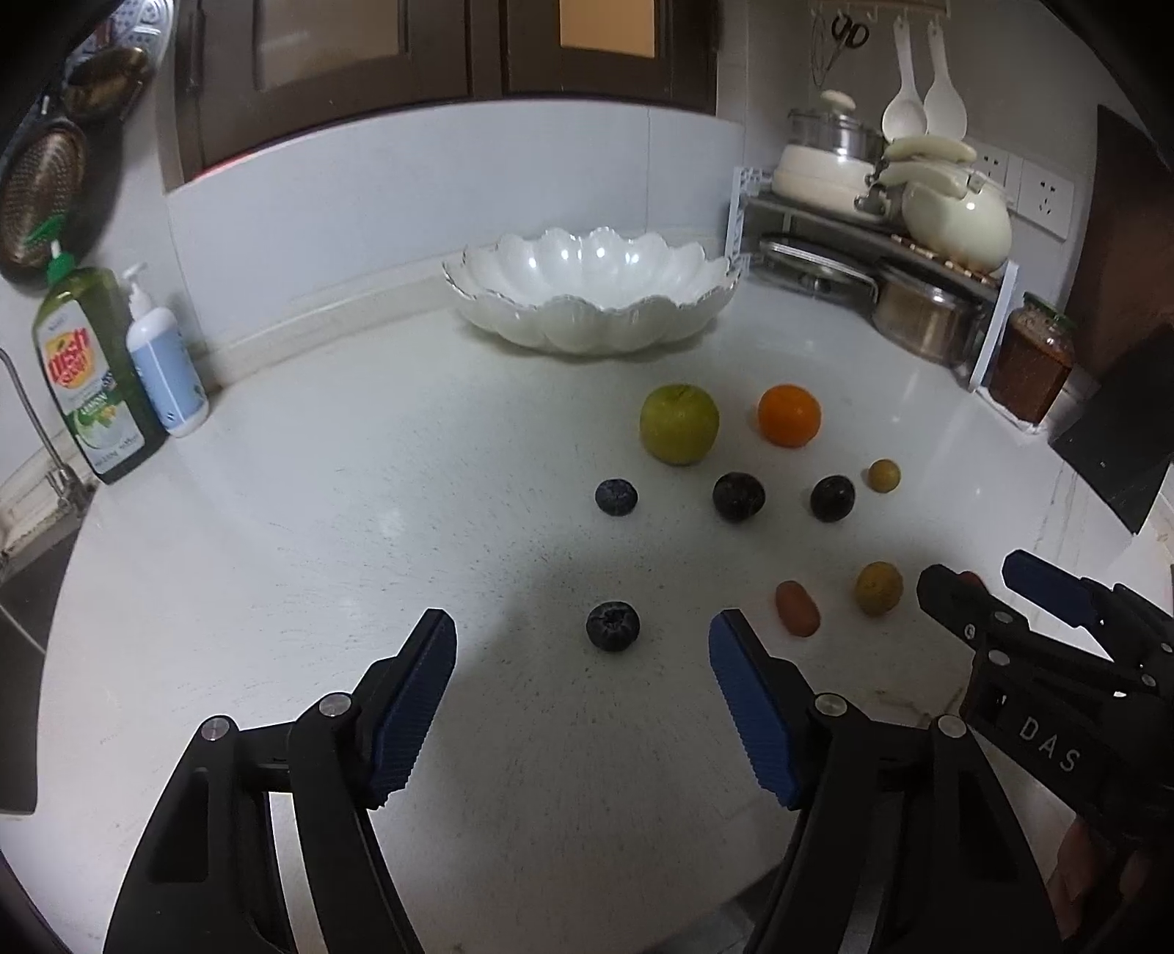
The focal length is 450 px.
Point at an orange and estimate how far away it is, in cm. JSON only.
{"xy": [789, 412], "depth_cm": 26.9}
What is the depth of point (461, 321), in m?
0.446
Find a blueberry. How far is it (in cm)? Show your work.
Pixel: (613, 624)
Endpoints: (594, 644), (631, 607)
Size in the image = √((631 − 594)² + (644 − 607)²) = 52 px
Physical size ≈ 2.2 cm
Depth = focal length × physical size / size in the image = 450 × 2.2 / 52 = 19.0 cm
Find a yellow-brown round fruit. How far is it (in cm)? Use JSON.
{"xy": [878, 591], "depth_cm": 18.1}
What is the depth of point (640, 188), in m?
0.505
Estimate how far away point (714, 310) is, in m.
0.350
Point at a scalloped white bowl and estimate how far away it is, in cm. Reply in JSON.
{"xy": [605, 293], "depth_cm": 47.7}
